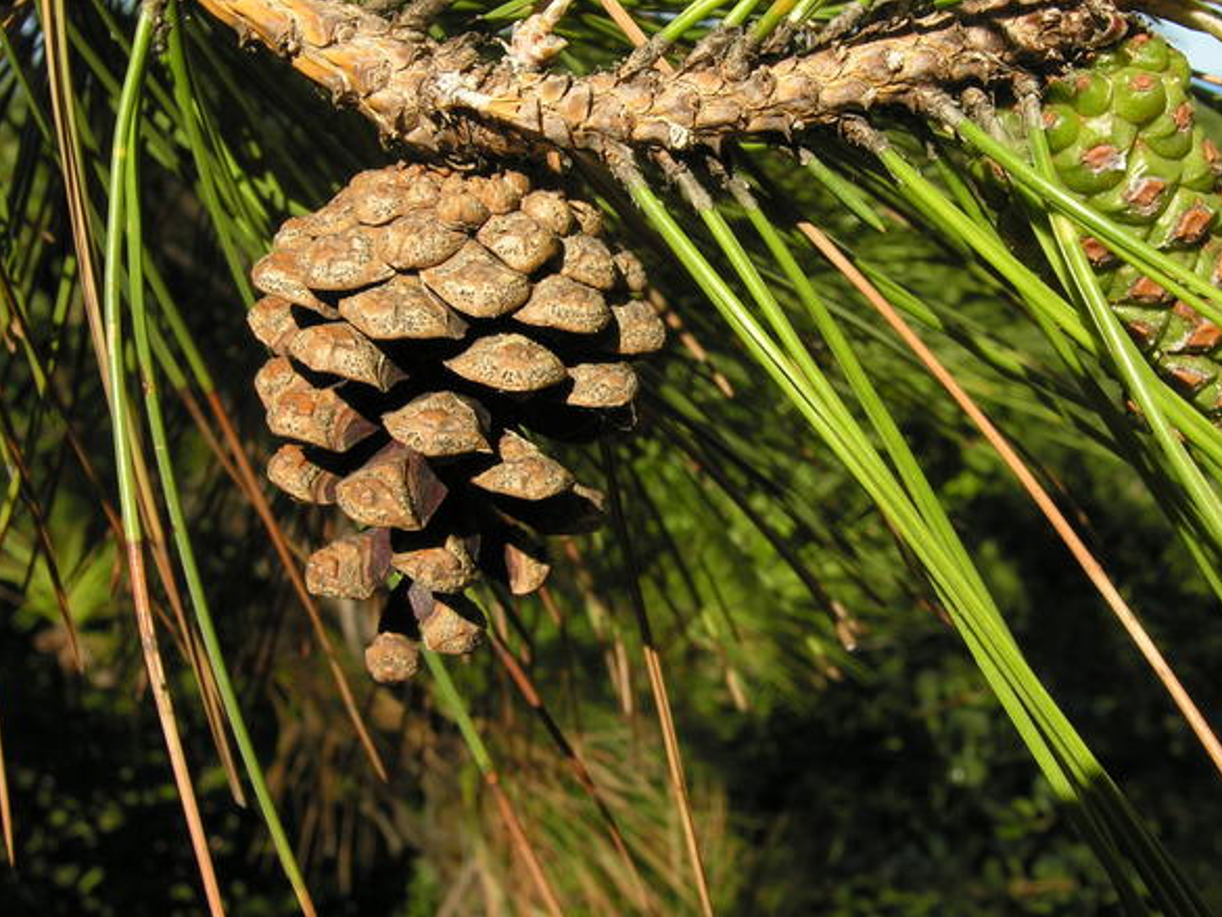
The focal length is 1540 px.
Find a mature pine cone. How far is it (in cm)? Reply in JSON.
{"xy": [441, 383], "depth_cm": 19.5}
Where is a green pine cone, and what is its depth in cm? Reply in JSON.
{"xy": [1152, 201], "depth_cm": 18.7}
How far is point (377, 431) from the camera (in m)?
0.194
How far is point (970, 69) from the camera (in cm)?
19.1
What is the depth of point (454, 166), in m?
0.194
